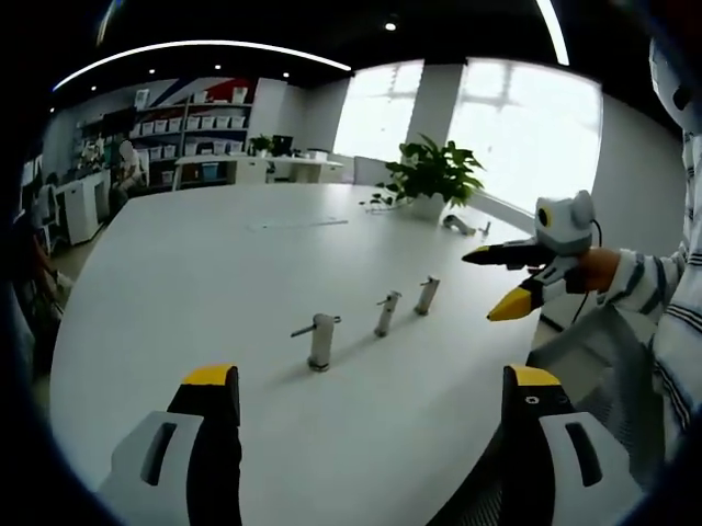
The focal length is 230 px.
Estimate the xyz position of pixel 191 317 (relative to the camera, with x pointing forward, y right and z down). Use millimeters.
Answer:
(227, -222, 63)

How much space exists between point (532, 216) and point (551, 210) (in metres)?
2.24

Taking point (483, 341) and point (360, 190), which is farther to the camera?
point (360, 190)

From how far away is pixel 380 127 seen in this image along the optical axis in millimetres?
3234

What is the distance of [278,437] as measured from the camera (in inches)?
5.66

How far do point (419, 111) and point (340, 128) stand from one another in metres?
1.93

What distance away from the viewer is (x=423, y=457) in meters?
0.15

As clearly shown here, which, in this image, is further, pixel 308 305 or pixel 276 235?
pixel 276 235

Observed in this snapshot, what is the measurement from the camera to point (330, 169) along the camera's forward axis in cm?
316.4

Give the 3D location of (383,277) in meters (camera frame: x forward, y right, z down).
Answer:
(0.425, 0.031, 0.019)

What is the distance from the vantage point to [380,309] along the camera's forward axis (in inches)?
13.26

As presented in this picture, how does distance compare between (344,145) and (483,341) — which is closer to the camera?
(483,341)

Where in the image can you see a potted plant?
(433, 176)

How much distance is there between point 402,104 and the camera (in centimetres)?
282.7

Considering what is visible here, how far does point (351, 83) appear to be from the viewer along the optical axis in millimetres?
3465

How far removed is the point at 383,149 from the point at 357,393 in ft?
12.00

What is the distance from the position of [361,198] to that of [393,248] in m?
0.55

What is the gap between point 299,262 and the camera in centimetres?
40.8
